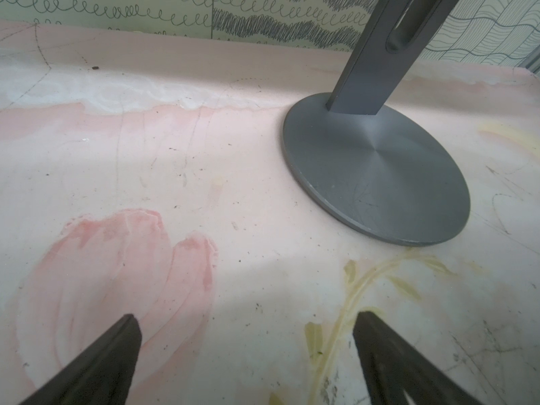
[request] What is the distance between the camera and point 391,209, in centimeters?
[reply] about 21 centimeters
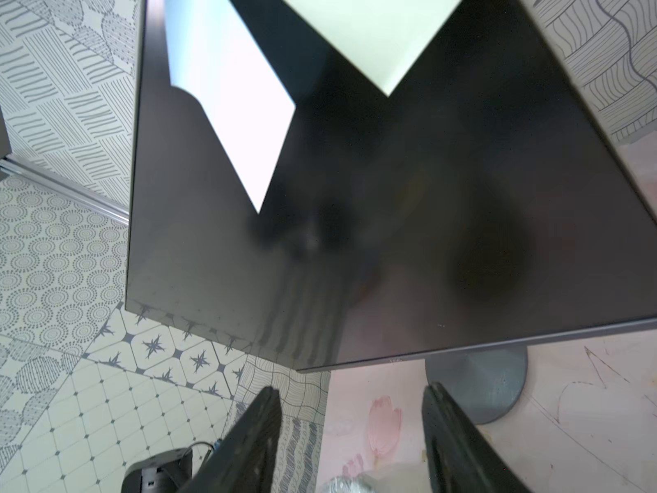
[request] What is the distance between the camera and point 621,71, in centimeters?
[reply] about 36 centimeters
